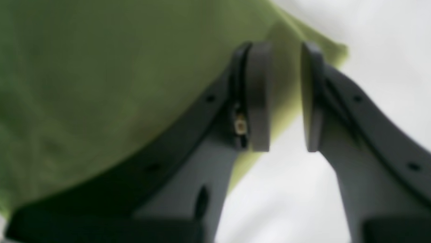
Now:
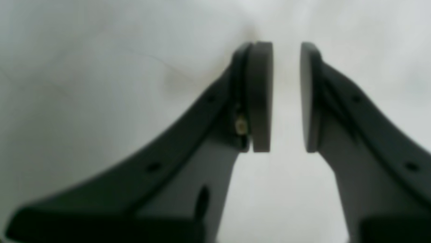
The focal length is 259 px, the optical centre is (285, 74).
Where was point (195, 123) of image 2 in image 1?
on the gripper
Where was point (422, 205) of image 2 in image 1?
on the gripper
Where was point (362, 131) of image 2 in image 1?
on the gripper
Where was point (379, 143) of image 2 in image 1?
on the gripper
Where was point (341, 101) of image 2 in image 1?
on the gripper
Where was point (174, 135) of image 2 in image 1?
on the gripper
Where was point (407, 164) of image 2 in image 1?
on the gripper
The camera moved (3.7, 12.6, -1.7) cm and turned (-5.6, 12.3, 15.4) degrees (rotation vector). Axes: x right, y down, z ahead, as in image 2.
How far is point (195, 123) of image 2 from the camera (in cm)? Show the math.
In image 1: it moves with the camera, so can't triangulate
Depth by eye ≈ 7.2 cm
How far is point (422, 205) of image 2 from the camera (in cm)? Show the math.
In image 1: it moves with the camera, so can't triangulate
Depth by eye ≈ 4.7 cm
